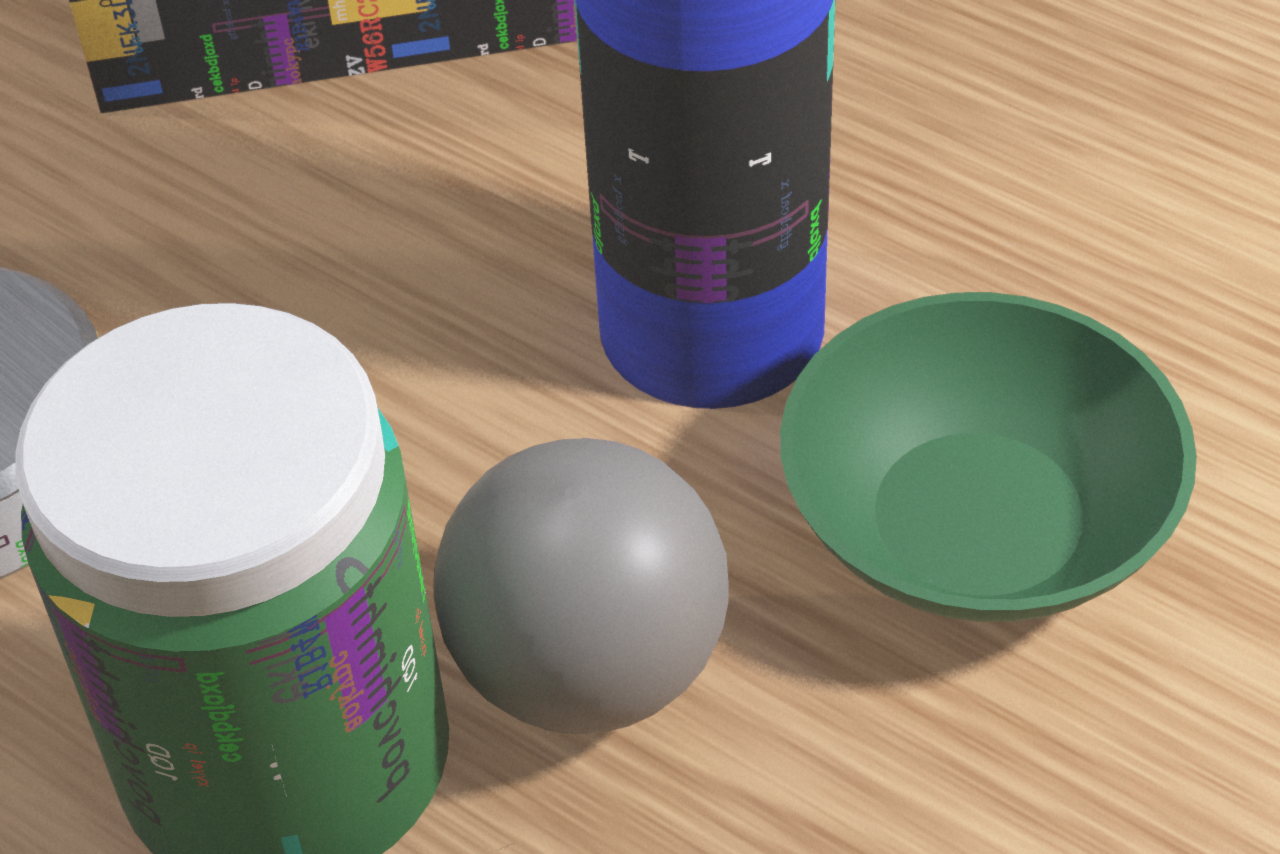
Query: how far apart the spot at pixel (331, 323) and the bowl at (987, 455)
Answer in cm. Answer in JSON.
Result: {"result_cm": 17.8}
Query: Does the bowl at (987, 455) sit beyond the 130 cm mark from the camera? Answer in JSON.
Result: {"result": false}
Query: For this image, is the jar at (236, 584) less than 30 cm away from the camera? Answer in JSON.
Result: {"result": false}
